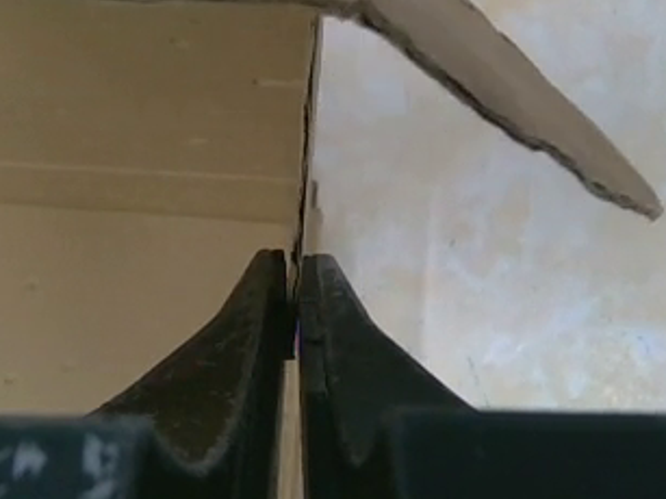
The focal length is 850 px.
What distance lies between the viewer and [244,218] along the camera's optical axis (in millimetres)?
335

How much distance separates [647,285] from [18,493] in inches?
13.17

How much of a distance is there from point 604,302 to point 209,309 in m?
0.156

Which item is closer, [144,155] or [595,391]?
[144,155]

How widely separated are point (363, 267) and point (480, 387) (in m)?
0.065

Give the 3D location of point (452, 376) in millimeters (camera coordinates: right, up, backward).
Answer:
(47, -49, -342)

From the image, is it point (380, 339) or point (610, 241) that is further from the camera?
point (610, 241)

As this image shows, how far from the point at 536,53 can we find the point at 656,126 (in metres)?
0.056

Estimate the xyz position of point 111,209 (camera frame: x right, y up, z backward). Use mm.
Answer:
(-88, 16, -337)

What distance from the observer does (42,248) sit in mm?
342

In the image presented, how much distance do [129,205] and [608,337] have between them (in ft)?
0.636

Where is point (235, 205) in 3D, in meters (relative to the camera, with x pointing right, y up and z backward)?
(-0.036, 0.017, -0.314)

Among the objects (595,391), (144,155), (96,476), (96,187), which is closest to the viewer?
(96,476)

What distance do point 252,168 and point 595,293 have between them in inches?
6.18

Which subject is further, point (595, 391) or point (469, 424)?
point (595, 391)

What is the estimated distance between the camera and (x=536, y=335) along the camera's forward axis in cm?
34.0

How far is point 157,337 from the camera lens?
13.39 inches

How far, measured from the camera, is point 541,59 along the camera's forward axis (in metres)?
0.349

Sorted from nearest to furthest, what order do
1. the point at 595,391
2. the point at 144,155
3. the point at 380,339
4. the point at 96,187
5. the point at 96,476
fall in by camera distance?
the point at 96,476, the point at 380,339, the point at 144,155, the point at 96,187, the point at 595,391

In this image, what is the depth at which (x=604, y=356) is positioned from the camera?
0.338 metres

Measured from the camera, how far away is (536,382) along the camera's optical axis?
0.339 m

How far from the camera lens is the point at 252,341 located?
10.4 centimetres

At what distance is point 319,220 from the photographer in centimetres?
34.6
